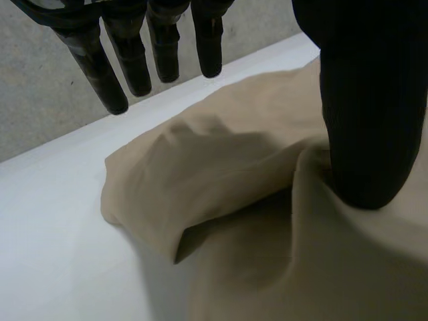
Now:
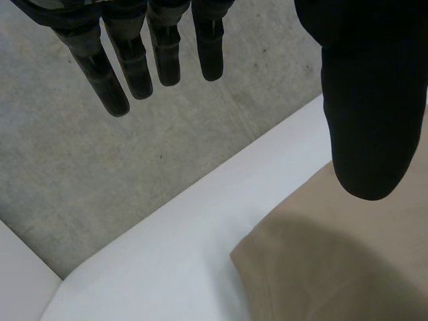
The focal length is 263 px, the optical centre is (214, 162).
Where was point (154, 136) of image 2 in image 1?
[67, 59]
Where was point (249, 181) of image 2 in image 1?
[150, 116]
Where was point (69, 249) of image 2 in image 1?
out of view
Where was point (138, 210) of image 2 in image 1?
[40, 134]
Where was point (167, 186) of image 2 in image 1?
[75, 115]
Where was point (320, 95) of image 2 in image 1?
[238, 59]
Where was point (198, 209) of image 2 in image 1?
[99, 135]
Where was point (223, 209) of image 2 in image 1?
[120, 135]
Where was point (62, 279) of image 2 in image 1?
out of view
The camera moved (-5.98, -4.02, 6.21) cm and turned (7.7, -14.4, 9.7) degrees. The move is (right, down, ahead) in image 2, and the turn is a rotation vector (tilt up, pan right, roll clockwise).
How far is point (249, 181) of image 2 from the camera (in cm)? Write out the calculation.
Same point in image 1: (150, 116)
Lens distortion: small
Without the rotation = (150, 116) rotated by (-7.7, 14.4, -9.7) degrees = (214, 158)
Disparity in x = 214 − 249 = -35 px
Pixels from centre = 214 − 214 = 0 px
Depth = (focal length × move right − pixels from centre × move ahead) ÷ disparity = (263 × (-5.98) − 0 × 6.21) ÷ (-35) = (-1572.74 − 0) ÷ (-35) = -1572.74 ÷ (-35) = 44.9 cm
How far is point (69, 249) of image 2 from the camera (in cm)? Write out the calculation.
Same point in image 1: out of view, so can't triangulate
Estimated depth ≈ 61.6 cm
